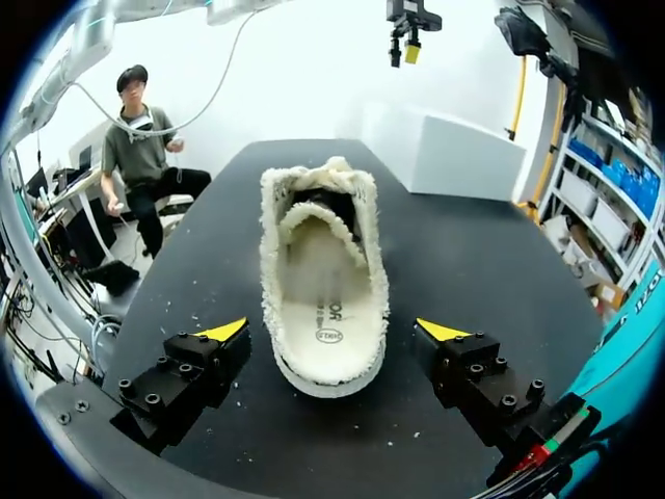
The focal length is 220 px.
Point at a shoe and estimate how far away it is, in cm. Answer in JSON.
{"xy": [324, 281], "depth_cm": 17.1}
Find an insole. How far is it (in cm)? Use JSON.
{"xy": [330, 321], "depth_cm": 14.5}
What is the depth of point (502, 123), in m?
1.265
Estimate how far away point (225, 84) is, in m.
1.045
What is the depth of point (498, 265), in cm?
22.9
